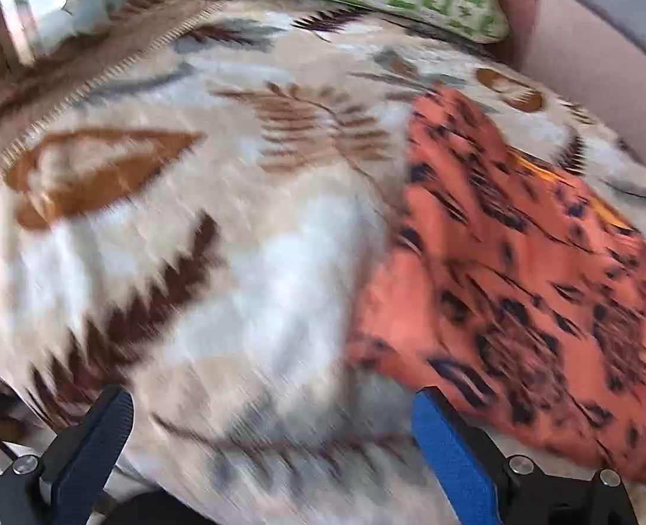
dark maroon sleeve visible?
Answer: No.
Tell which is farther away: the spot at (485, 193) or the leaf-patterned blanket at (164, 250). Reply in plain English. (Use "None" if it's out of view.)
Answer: Depth comparison of the spot at (485, 193) and the leaf-patterned blanket at (164, 250): the farther is the spot at (485, 193).
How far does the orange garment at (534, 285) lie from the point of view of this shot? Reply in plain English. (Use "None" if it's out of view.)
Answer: From the lens, the orange garment at (534, 285) is about 207 mm away.
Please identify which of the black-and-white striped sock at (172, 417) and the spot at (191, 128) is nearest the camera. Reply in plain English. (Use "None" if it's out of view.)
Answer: None
